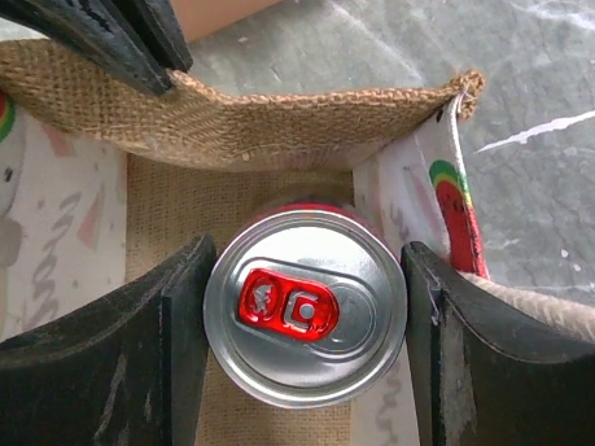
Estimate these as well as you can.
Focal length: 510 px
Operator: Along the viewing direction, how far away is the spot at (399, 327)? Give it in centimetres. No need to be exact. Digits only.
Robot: 13
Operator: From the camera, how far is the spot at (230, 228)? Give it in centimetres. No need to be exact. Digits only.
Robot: 26
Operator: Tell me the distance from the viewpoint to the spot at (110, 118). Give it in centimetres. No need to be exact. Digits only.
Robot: 14
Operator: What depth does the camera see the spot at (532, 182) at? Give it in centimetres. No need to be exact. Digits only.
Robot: 27
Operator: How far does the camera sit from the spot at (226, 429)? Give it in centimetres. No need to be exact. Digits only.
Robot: 26
